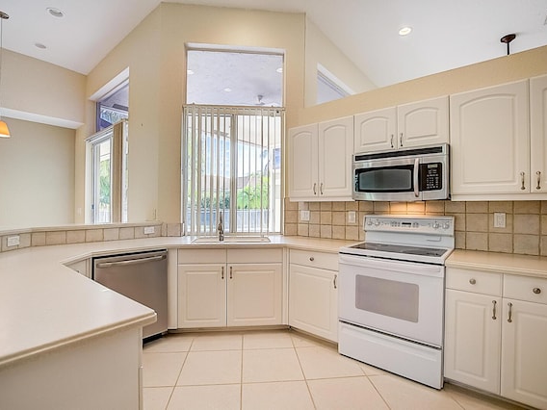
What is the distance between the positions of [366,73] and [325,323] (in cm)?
393

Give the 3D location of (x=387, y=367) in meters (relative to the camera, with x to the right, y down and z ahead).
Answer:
(0.84, 1.19, 2.09)

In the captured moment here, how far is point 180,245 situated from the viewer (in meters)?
2.64

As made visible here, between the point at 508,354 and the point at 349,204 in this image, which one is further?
the point at 349,204

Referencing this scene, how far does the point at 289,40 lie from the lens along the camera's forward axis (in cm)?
332

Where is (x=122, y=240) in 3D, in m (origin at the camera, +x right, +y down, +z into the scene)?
(-1.52, 0.35, 2.88)

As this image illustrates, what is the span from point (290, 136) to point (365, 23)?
1711 millimetres

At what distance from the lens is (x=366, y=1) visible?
3018 millimetres

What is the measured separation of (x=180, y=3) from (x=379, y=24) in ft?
7.64

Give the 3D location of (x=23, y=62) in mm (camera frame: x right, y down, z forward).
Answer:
(-3725, -2134, 4269)

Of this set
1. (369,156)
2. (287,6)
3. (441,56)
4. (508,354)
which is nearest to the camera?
(508,354)

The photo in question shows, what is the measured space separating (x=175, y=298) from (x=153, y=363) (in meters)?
0.56

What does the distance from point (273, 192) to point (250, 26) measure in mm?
1935

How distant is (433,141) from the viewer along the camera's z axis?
2.19 metres

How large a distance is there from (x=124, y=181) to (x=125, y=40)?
1901mm

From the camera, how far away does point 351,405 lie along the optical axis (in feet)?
5.78

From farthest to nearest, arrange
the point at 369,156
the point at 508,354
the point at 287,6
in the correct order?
the point at 287,6
the point at 369,156
the point at 508,354

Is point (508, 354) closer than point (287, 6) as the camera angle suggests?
Yes

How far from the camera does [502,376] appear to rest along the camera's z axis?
1701 mm

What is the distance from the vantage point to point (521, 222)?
207 centimetres

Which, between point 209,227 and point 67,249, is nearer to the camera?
point 67,249

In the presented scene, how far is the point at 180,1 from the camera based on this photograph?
3.22m

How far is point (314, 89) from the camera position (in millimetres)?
3451
